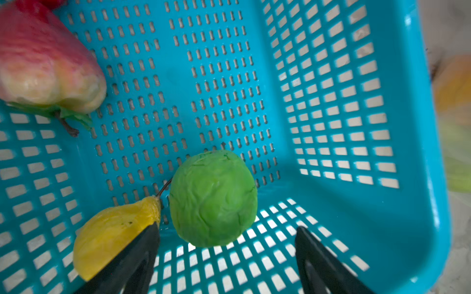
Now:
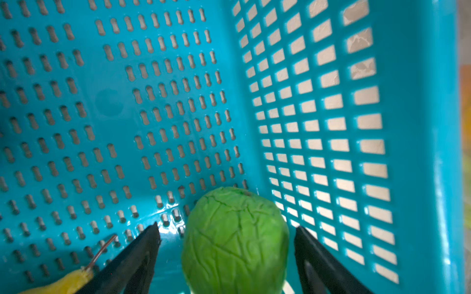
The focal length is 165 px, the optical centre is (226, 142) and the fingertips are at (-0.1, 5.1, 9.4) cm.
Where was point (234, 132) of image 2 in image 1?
[263, 103]
